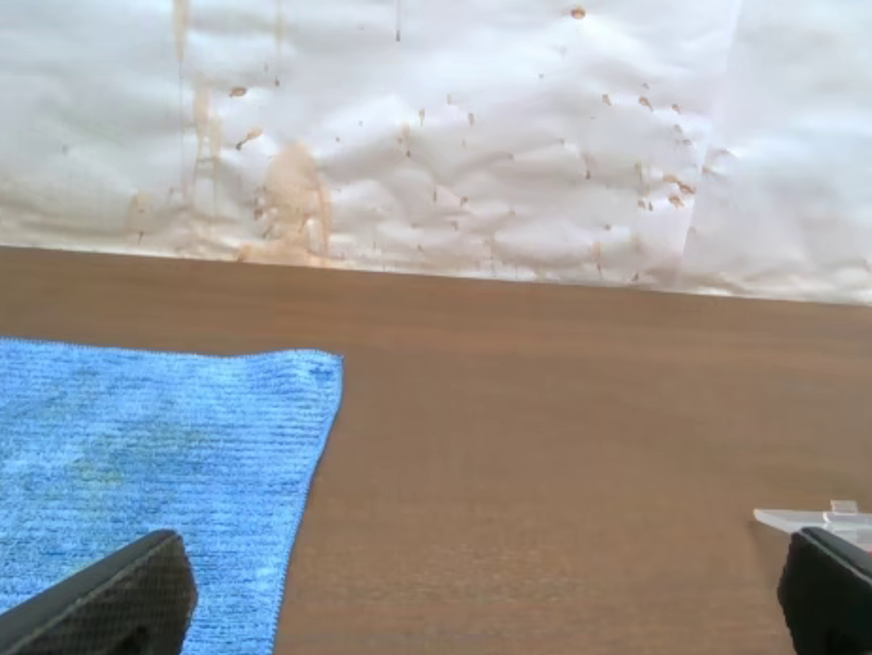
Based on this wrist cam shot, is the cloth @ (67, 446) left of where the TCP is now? Yes
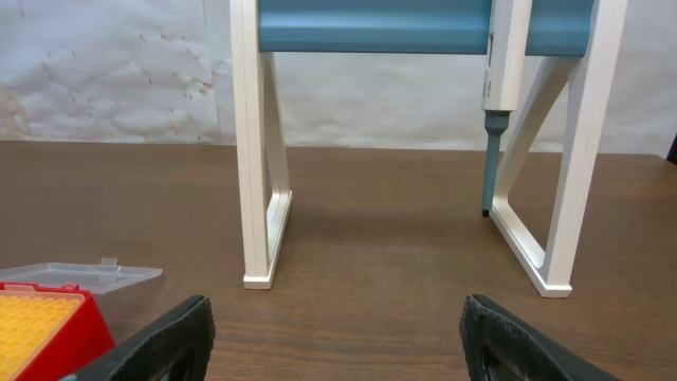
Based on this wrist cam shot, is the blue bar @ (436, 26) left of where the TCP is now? No
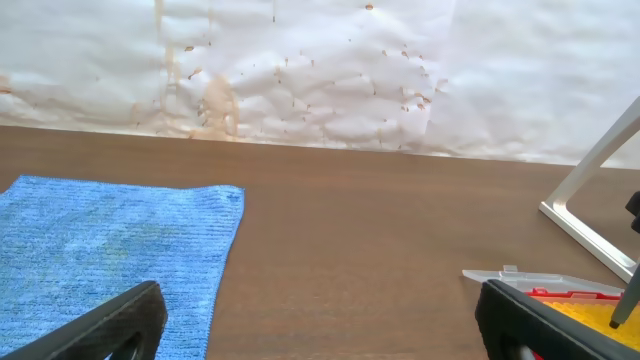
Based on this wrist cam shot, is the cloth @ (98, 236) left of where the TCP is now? Yes
